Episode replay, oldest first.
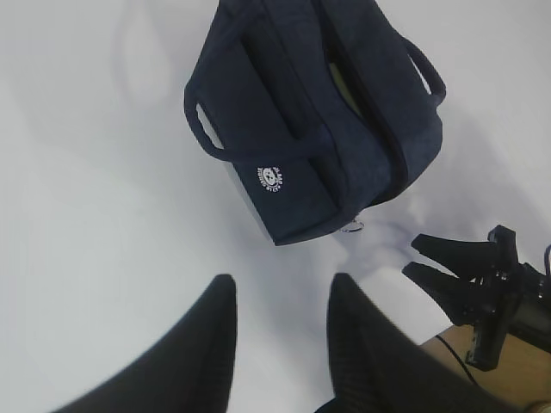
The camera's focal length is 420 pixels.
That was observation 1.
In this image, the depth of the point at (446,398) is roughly 6.4cm.
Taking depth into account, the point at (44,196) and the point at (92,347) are 16.6cm apart.
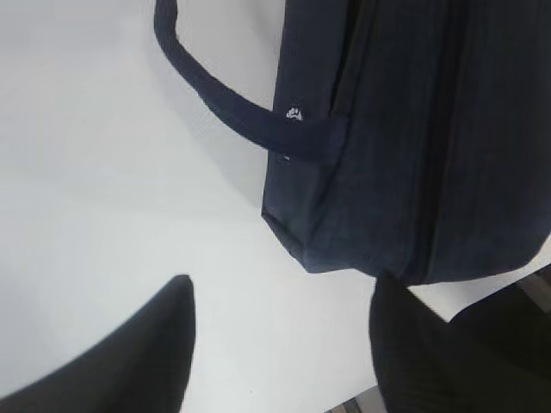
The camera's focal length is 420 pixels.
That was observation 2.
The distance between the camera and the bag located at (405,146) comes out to 18.1cm.
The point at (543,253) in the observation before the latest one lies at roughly 61.7cm from the camera.
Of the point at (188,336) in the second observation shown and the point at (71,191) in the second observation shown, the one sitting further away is the point at (71,191) in the second observation shown.
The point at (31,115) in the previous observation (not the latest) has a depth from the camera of 46.6cm.
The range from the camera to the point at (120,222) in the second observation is 38.7cm.
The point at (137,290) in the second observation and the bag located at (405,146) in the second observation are 30.1cm apart.
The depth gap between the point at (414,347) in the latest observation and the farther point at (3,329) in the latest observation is 30.7cm.
